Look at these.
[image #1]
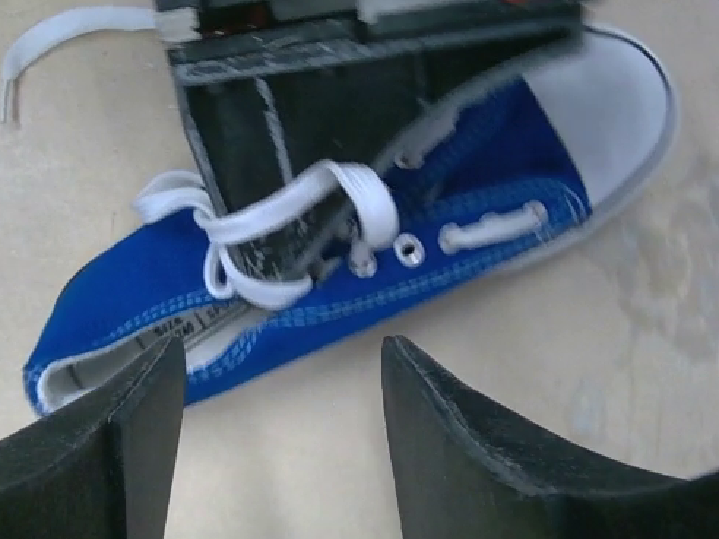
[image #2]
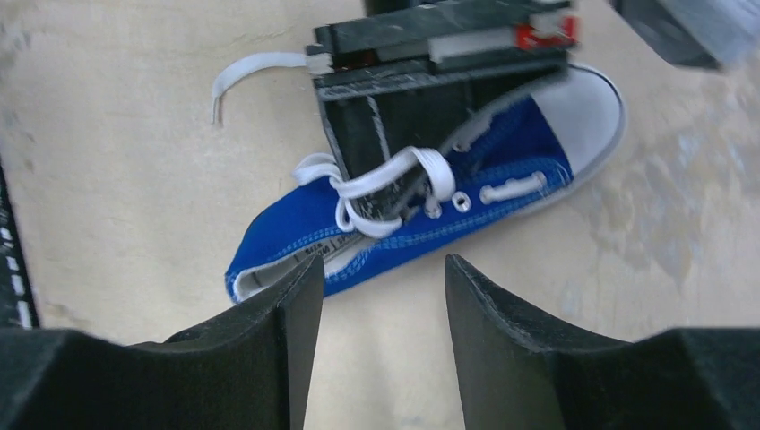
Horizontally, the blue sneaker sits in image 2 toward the right.
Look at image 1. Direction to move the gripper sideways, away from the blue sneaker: left.
